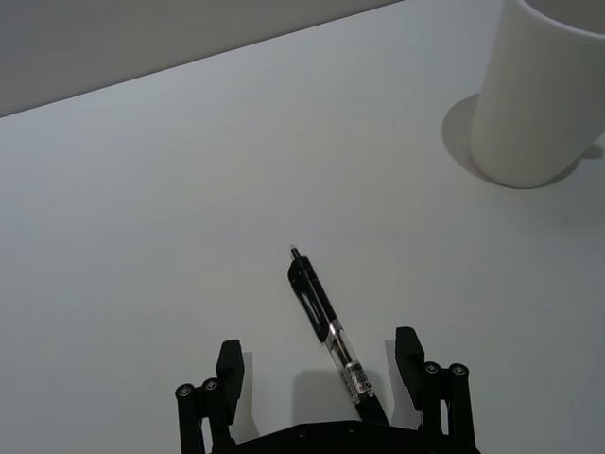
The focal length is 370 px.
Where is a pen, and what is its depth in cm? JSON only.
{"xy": [305, 284], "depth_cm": 21.9}
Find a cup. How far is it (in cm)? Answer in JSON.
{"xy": [539, 117], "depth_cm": 19.1}
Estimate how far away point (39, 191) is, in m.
0.281
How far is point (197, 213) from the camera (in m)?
0.260
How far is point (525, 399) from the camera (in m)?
0.187
